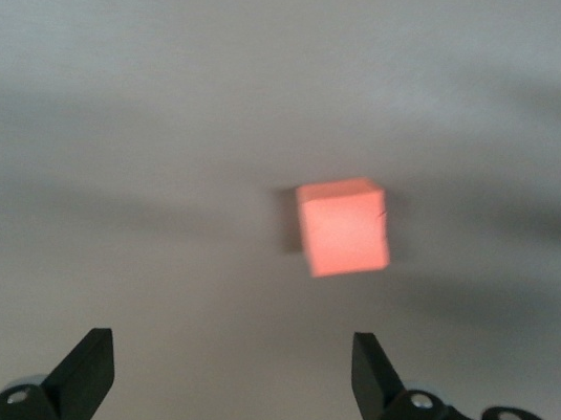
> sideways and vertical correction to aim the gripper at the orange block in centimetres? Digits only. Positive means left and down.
-7.4, -4.0
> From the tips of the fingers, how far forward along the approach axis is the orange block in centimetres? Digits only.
15.0
